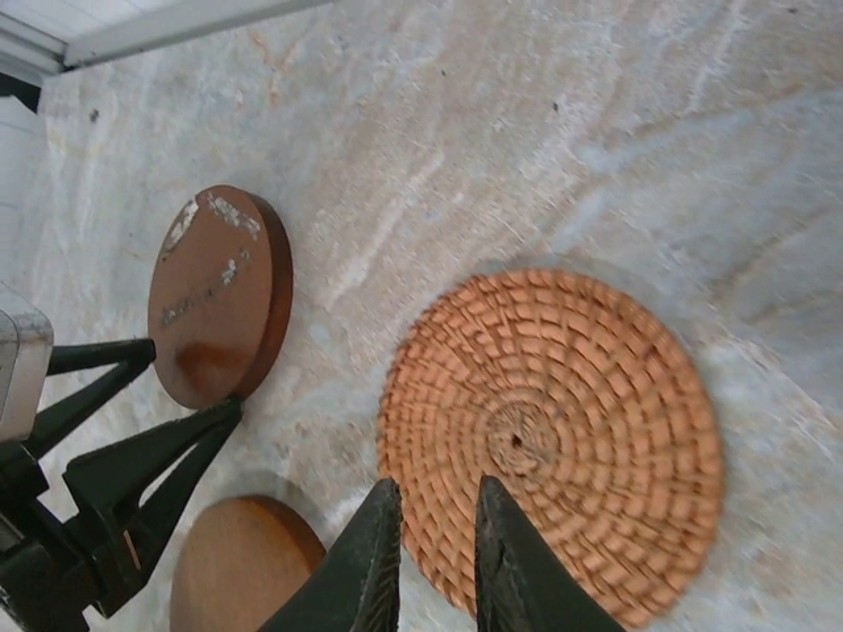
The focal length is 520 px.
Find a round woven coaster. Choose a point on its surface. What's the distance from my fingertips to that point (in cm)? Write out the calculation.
Where the fingertips would meet: at (437, 505), depth ≈ 9.5 cm
Round woven coaster: at (536, 378), depth ≈ 15.1 cm
Ahead = object depth - fingertip depth = 15.1 - 9.5 = 5.6 cm
Right of the fingertips ≈ 3.0 cm
Down from the fingertips ≈ -1.7 cm
Distance = √(ahead² + right² + down²) = √(5.6² + 3.0² + (-1.7)²) = 6.6 cm
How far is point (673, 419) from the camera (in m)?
0.128
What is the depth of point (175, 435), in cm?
19.9
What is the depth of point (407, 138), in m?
0.197
